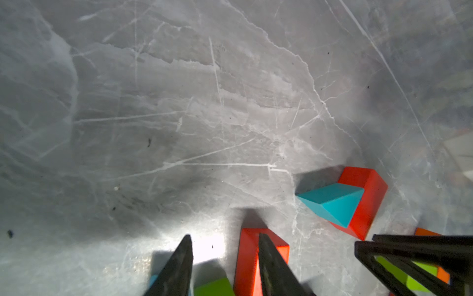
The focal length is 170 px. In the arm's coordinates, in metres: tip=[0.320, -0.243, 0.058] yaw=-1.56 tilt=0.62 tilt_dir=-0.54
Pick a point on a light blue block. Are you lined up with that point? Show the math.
Light blue block: pixel (334, 200)
Spot straight below the gripper: (212, 216)
Error right in the image ≈ 0.100 m
Error up in the image ≈ 0.010 m
Image right, in the arm's axes = (cos(yaw), sin(yaw)) = (cos(-1.56), sin(-1.56)) = (0.011, -1.000)
Image up, in the arm's axes = (-sin(yaw), cos(yaw)) = (1.000, 0.011)
Move = error right × image right + error up × image up = 0.100 × (0.011, -1.000) + 0.010 × (1.000, 0.011) = (0.011, -0.100) m
Target = tip + move = (0.320, -0.243) + (0.011, -0.100) = (0.331, -0.343) m
Distance to move = √(0.011² + (-0.100)²) = 0.101 m
Lined up (within 0.02 m)? 0.101 ≥ 0.02, so no
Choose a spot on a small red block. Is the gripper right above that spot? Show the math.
Small red block: pixel (247, 286)
Spot straight below the gripper: (212, 216)
Error right in the image ≈ 0.024 m
Error up in the image ≈ -0.046 m
Image right, in the arm's axes = (cos(yaw), sin(yaw)) = (cos(-1.56), sin(-1.56)) = (0.011, -1.000)
Image up, in the arm's axes = (-sin(yaw), cos(yaw)) = (1.000, 0.011)
Move = error right × image right + error up × image up = 0.024 × (0.011, -1.000) + (-0.046) × (1.000, 0.011) = (-0.046, -0.025) m
Target = tip + move = (0.320, -0.243) + (-0.046, -0.025) = (0.274, -0.268) m
Distance to move = √((-0.046)² + (-0.025)²) = 0.052 m
Lined up (within 0.02 m)? 0.052 ≥ 0.02, so no
